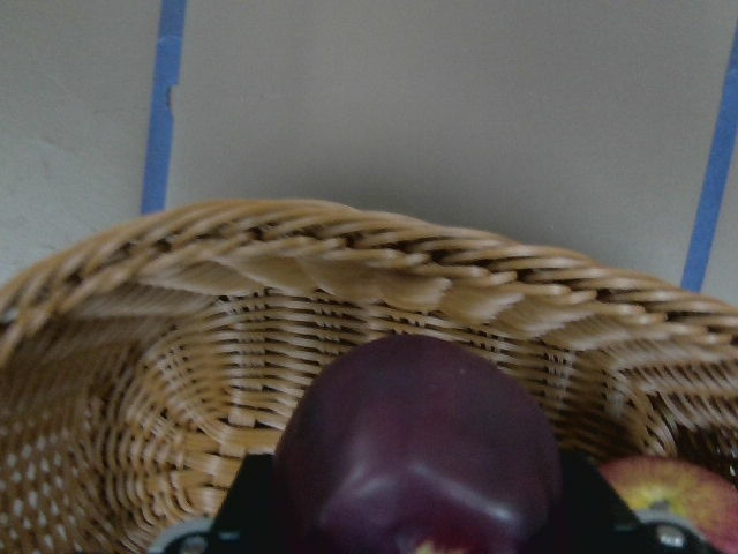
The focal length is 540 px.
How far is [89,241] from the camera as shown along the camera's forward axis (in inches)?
6.14

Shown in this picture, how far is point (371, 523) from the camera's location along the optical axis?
0.114 metres

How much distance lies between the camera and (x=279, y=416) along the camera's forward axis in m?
0.224

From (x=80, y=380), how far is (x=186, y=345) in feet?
0.130

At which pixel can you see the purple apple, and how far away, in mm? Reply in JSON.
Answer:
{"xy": [421, 451], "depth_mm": 115}

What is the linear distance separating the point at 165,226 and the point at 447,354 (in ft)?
0.287

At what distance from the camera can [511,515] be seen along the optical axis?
0.113 meters

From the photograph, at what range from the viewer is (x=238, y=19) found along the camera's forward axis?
0.215 meters

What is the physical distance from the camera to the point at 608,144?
22.6 cm

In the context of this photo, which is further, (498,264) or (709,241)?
(709,241)

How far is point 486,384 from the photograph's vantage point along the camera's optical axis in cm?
13.1

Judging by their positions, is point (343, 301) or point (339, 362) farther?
point (343, 301)

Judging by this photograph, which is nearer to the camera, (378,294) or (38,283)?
(38,283)

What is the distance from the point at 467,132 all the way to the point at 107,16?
0.152 meters

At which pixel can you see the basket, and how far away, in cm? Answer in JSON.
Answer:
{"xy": [290, 266], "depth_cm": 17.9}

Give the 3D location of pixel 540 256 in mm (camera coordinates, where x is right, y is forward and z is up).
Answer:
(50, 159, 6)

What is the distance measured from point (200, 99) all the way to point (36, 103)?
67 millimetres

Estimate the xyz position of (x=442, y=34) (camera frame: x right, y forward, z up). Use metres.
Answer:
(0.029, 0.217, 0.099)

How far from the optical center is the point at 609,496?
0.395 ft
